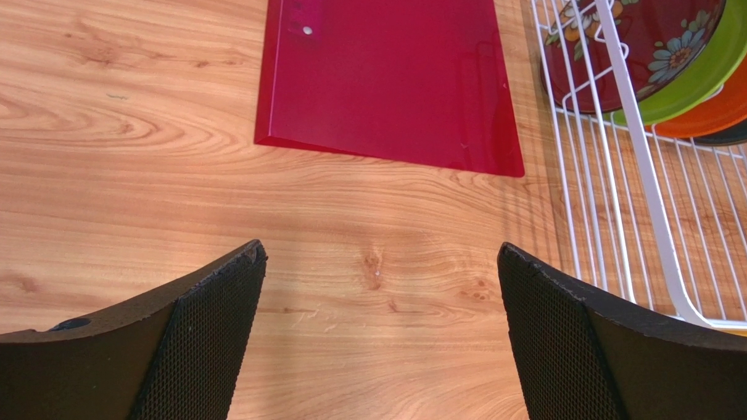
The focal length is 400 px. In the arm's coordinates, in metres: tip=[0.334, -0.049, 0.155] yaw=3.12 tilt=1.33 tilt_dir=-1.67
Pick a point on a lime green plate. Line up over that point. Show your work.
Lime green plate: pixel (712, 69)
Spot straight below the gripper: (318, 315)
Gap right in the picture: about 0.317 m
Gap up in the picture: about 0.213 m
Picture right, in the arm's axes = (cos(yaw), sin(yaw)) = (cos(3.12), sin(3.12)) = (-1.000, 0.022)
Picture up, in the arm's axes = (-sin(yaw), cos(yaw)) = (-0.022, -1.000)
Move = gap right * picture right + gap up * picture up = 0.317 * (-1.000, 0.022) + 0.213 * (-0.022, -1.000) = (-0.322, -0.206) m
Goal = tip + move = (0.334, -0.049) + (-0.322, -0.206) = (0.012, -0.255) m
Distance to move = sqrt((-0.322)^2 + (-0.206)^2) = 0.382 m
Already lined up (within 0.02 m)? 0.382 >= 0.02, so no
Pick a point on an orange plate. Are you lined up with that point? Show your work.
Orange plate: pixel (744, 95)
Spot straight below the gripper: (318, 315)
Gap right in the picture: about 0.374 m
Gap up in the picture: about 0.208 m
Picture right, in the arm's axes = (cos(yaw), sin(yaw)) = (cos(3.12), sin(3.12)) = (-1.000, 0.022)
Picture up, in the arm's axes = (-sin(yaw), cos(yaw)) = (-0.022, -1.000)
Move = gap right * picture right + gap up * picture up = 0.374 * (-1.000, 0.022) + 0.208 * (-0.022, -1.000) = (-0.379, -0.200) m
Goal = tip + move = (0.334, -0.049) + (-0.379, -0.200) = (-0.045, -0.249) m
Distance to move = sqrt((-0.379)^2 + (-0.200)^2) = 0.429 m
Lined up (within 0.02 m)? 0.429 >= 0.02, so no
